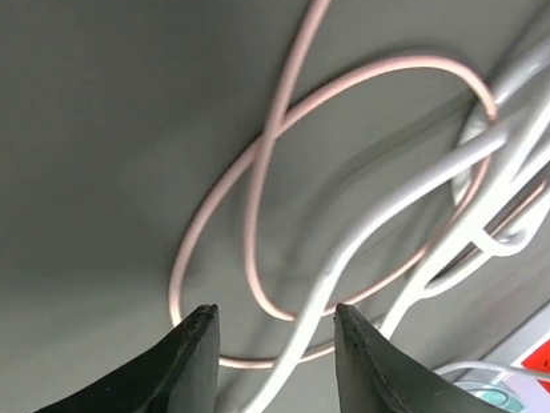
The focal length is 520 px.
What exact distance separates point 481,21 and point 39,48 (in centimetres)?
11.5

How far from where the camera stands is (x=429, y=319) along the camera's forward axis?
0.34 m

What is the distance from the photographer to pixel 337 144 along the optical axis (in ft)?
0.48

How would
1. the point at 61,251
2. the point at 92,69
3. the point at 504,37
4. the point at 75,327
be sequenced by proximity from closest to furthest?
the point at 92,69, the point at 61,251, the point at 75,327, the point at 504,37

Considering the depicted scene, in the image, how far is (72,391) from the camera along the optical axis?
156 millimetres

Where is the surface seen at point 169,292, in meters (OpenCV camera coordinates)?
(-0.030, 0.025, 0.149)

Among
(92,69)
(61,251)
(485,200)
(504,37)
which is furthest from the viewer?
(485,200)

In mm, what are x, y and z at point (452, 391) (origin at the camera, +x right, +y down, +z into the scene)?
(29, 31, 84)

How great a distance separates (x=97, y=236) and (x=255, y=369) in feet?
0.43

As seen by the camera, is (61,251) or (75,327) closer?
(61,251)

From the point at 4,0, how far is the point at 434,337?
375mm

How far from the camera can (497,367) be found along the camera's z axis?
0.58 meters

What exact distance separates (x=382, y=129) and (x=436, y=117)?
24 mm

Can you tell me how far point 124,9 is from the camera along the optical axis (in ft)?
0.29

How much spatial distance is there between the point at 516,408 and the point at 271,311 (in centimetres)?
56.0

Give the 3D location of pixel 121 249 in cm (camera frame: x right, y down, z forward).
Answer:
(-3.7, 1.1, 12.6)

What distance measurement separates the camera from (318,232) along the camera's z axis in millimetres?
174

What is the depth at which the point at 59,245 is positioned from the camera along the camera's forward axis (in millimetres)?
114

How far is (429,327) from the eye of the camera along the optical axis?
35.4 centimetres

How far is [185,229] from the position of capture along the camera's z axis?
0.443 feet

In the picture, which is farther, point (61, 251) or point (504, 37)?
point (504, 37)

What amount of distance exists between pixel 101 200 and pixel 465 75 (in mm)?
104

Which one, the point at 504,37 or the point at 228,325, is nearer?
the point at 504,37
